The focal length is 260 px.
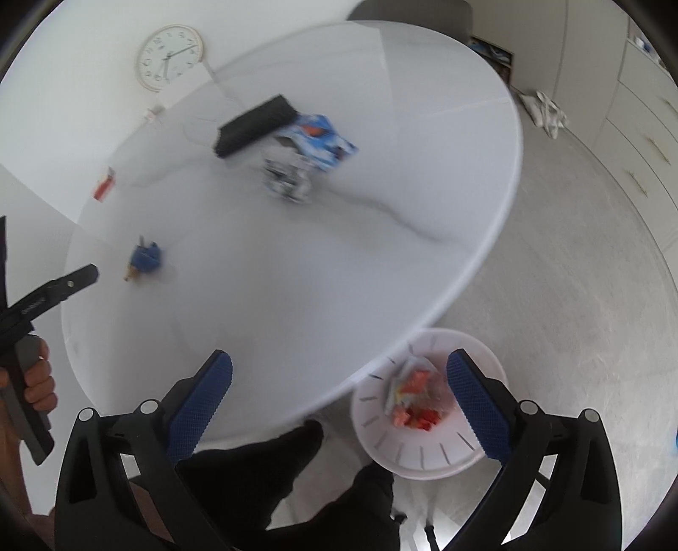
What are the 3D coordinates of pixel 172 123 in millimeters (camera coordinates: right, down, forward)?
(-463, -434, 520)

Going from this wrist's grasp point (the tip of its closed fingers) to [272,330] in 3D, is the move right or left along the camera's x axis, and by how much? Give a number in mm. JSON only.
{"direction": "left", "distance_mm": 57}

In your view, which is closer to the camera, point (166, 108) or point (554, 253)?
point (166, 108)

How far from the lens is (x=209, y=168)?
0.343m

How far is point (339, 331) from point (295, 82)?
0.470 metres

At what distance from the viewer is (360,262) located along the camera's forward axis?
0.219 m

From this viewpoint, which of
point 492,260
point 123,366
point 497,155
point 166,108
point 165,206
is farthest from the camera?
point 492,260

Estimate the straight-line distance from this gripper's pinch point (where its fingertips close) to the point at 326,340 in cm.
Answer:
7.4

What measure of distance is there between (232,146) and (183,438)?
0.375 meters

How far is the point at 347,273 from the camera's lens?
21.8cm

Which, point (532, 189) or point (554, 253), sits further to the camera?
point (532, 189)

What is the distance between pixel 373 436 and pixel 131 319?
0.422 m

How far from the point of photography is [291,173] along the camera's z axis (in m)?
0.232

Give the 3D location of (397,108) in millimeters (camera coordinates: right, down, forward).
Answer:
(79, -227, 287)

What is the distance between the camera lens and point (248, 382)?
0.204 metres

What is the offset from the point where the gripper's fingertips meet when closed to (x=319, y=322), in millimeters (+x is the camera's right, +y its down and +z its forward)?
(-16, -1, 80)

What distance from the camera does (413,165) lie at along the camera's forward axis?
0.798 ft

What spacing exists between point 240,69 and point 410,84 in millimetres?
568

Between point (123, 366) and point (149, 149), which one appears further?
point (149, 149)

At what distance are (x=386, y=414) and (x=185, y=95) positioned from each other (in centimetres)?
109.2

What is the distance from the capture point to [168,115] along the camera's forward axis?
57.4 cm

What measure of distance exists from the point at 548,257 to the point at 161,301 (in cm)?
123.9

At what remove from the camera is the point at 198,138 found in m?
0.406

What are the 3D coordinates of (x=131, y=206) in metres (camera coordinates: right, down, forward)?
(-0.423, -0.149, 0.396)

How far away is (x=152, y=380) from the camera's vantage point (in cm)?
23.2

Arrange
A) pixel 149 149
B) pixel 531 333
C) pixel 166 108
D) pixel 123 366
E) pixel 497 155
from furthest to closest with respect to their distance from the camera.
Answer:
pixel 531 333 → pixel 166 108 → pixel 149 149 → pixel 123 366 → pixel 497 155

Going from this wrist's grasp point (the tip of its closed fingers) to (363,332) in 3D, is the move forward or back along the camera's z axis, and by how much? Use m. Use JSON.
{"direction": "forward", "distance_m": 0.067}
